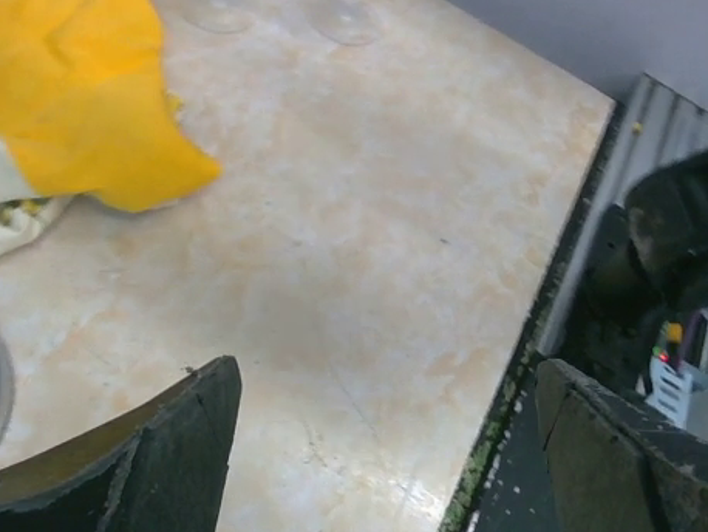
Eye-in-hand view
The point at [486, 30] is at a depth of 636 mm.
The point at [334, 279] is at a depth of 441 mm.
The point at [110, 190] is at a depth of 387 mm.
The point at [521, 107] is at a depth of 588 mm.
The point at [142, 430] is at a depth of 99 mm.
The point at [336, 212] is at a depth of 471 mm.
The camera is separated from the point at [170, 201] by 422 mm.
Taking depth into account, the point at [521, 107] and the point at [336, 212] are 240 mm apart.
